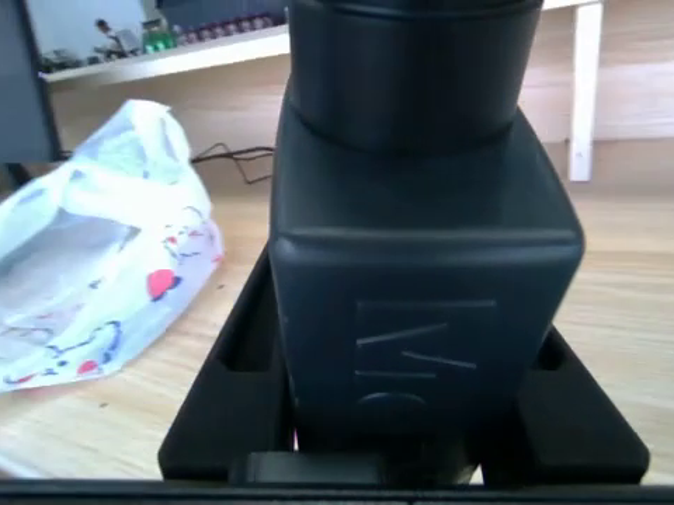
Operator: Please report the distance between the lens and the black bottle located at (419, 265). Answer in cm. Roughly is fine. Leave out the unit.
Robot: 5
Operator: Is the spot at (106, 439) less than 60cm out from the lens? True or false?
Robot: True
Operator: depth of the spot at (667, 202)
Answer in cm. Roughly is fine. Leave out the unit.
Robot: 37
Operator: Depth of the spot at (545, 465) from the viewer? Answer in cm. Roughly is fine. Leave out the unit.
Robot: 6
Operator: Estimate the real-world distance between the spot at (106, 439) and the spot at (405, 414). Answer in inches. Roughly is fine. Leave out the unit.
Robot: 12
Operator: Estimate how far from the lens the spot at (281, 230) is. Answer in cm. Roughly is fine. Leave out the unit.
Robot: 5
